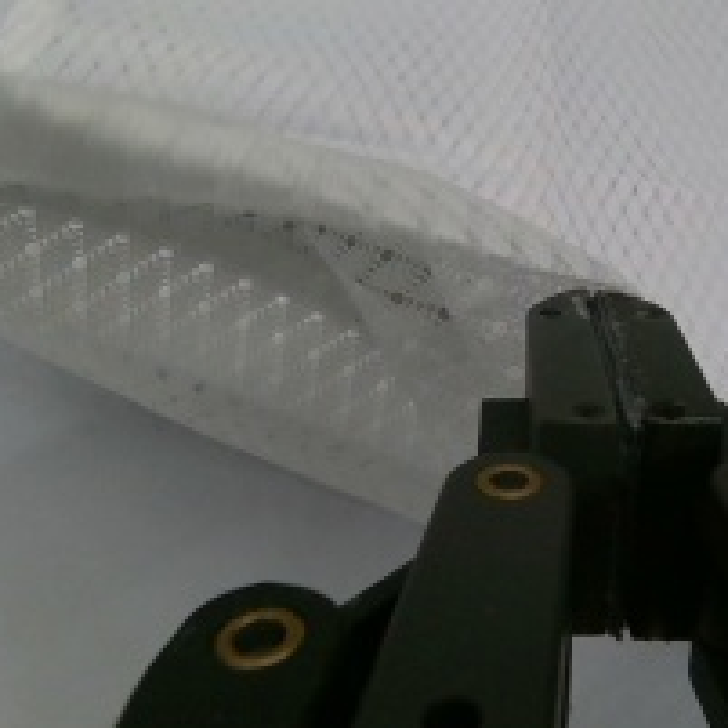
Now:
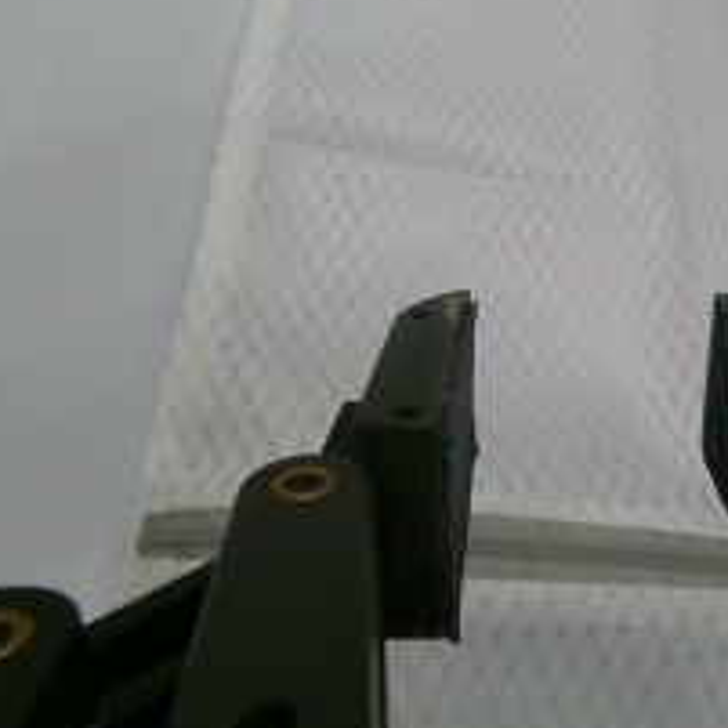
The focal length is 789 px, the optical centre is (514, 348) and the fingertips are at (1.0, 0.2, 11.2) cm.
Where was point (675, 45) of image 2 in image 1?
out of view
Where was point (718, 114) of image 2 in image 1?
[608, 70]
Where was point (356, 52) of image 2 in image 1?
out of view
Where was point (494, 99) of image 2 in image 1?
[328, 51]
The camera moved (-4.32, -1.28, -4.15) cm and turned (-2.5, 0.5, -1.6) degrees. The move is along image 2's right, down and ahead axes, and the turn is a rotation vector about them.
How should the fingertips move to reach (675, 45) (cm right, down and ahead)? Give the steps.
Same point in image 1: out of view, so can't triangulate
Depth by eye ≈ 28.6 cm
Right of the camera = (x - centre x) · depth / focal length = (675 - 514) · 28.6 / 789 = 5.8 cm
Down from the camera = (y - centre y) · depth / focal length = (45 - 348) · 28.6 / 789 = -11.0 cm
From the fingertips = (right, down, depth) - fingertips = (5.8, -11.0, 28.6) - (1.0, 0.2, 11.2) = (4.8, -11.2, 17.4) cm
Would the fingertips close on that exact spot? no
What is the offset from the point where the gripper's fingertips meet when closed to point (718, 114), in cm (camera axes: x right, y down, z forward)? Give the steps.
Same point in image 1: (608, 70)
Lens distortion: small
With the camera's turn undone = (608, 70) rotated by (2.5, -0.5, 1.6) degrees = (611, 34)
Parallax in x = 611 - 718 = -107 px
Pixels from centre = 611 - 514 = 97 px
Depth = (focal length · move right - pixels from centre · move ahead) / parallax = (789 · (-4.32) - 97 · (-4.15)) / (-107) = (-3408.48 - (-402.55)) / (-107) = -3005.93 / (-107) = 28.1 cm
Right of the camera = (x - centre x) · depth / focal length = (718 - 514) · 28.1 / 789 = 7.3 cm
Down from the camera = (y - centre y) · depth / focal length = (114 - 348) · 28.1 / 789 = -8.3 cm
From the fingertips = (right, down, depth) - fingertips = (7.3, -8.3, 28.1) - (1.0, 0.2, 11.2) = (6.3, -8.5, 16.9) cm
Would the fingertips close on that exact spot? no
